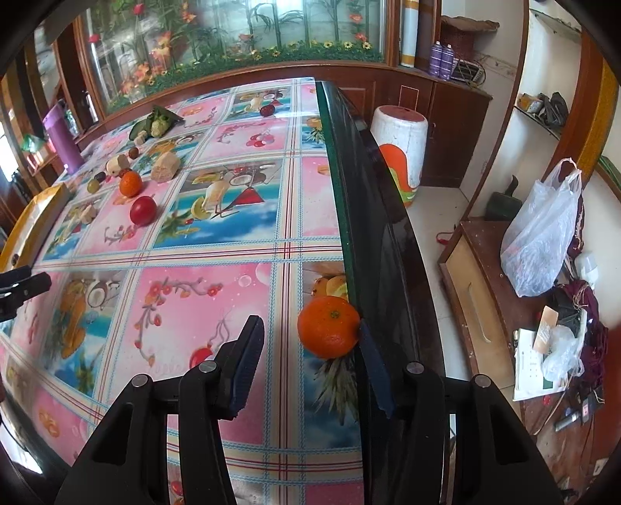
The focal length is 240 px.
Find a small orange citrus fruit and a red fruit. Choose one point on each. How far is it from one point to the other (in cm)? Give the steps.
Small orange citrus fruit: pixel (328, 323), depth ≈ 11.9 cm
Red fruit: pixel (143, 211), depth ≈ 19.7 cm
Offset across the image ≈ 19.6 cm
Depth offset = 19.7 - 11.9 = 7.8 cm
Straight-line distance = √(offset across the image² + depth offset²) = √(19.6² + 7.8²) = 21.1 cm
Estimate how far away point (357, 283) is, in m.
0.162
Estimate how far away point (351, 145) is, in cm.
27.0
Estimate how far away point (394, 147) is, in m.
0.968
